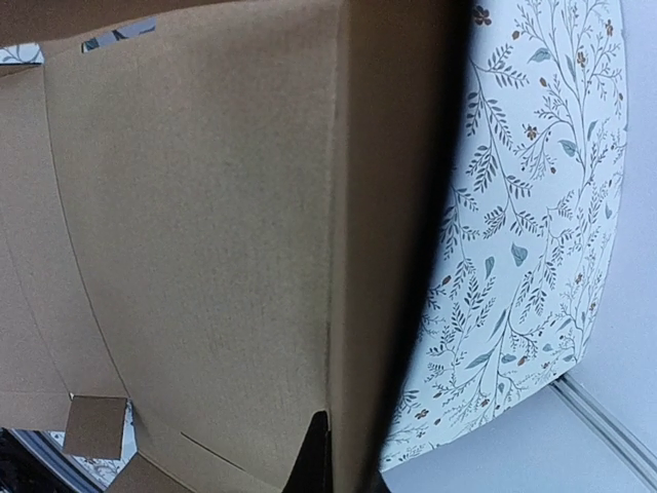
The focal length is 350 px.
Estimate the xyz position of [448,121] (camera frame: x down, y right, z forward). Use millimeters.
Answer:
(-91, 87, 239)

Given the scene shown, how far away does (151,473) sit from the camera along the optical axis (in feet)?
0.745

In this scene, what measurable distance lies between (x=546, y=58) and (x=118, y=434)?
46.6 cm

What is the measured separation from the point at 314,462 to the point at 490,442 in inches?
21.28

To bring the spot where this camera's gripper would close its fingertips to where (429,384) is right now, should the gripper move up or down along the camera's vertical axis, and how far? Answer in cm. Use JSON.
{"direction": "down", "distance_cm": 9.7}

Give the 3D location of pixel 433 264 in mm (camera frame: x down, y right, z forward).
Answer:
(16, 85, 280)

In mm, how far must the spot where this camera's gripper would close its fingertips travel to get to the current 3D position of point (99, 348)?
209

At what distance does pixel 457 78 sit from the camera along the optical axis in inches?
8.89

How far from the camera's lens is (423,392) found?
1.138ft

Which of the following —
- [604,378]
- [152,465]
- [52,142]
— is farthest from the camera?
[604,378]

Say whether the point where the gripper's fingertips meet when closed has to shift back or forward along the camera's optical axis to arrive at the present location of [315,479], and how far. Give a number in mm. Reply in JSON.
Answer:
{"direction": "back", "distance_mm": 33}

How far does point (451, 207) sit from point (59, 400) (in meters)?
0.371

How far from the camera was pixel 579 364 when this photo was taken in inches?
18.40

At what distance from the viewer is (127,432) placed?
0.221 m

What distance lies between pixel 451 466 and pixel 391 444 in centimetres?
16.0

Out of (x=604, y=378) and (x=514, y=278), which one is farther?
(x=604, y=378)

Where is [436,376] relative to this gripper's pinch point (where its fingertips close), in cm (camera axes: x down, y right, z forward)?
(8.6, 11.1, 24.8)

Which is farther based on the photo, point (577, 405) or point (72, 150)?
point (577, 405)

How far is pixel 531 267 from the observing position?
1.052 feet

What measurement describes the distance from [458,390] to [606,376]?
29.2 centimetres

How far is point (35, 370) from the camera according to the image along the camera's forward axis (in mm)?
206

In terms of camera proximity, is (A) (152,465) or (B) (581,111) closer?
(A) (152,465)

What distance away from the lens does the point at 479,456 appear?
44.0cm

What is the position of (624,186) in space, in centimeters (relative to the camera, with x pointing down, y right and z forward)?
(-7.2, 36.7, 32.5)

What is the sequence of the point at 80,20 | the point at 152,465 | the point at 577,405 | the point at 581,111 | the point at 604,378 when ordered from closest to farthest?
the point at 80,20 → the point at 152,465 → the point at 581,111 → the point at 604,378 → the point at 577,405

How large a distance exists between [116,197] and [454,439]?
19.10 inches

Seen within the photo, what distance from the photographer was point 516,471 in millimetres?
398
